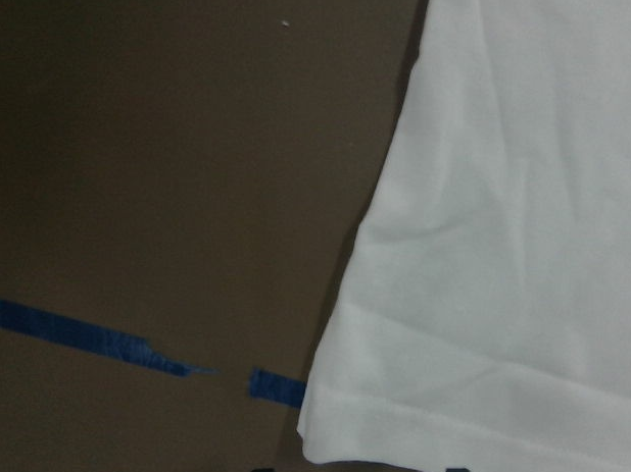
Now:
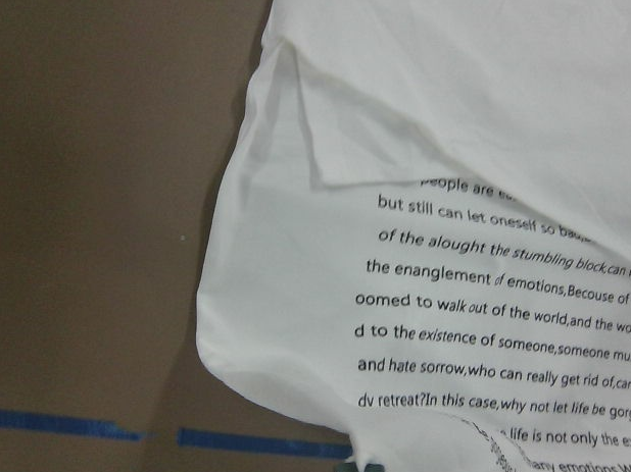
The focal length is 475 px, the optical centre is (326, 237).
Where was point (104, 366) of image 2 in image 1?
[136, 241]
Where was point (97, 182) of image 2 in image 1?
out of view
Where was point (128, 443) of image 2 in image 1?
[167, 379]
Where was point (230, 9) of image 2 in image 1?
out of view
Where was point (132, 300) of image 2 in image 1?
[191, 128]
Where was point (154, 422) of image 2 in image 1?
[213, 351]
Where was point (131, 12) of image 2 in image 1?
out of view
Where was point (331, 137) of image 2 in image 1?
out of view
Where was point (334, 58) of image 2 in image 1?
out of view
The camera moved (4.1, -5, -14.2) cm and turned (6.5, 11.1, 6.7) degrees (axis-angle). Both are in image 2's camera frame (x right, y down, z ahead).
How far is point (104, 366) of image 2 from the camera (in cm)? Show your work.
Match in image 1: (136, 241)
Lens distortion: small
Without the rotation = (136, 241) rotated by (-6.5, -11.1, -6.7) degrees = (21, 329)
Shift in x = 21 - 104 = -83 px
Pixels from centre = 21 - 326 = -305 px
Depth = (focal length × move right - pixels from centre × move ahead) / shift = (475 × 4.1 - (-305) × (-14.2)) / (-83) = (1947.5 - 4331) / (-83) = -2383.5 / (-83) = 28.7 cm
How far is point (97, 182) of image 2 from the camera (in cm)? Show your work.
Match in image 1: out of view, so can't triangulate
Depth ≈ 28.4 cm
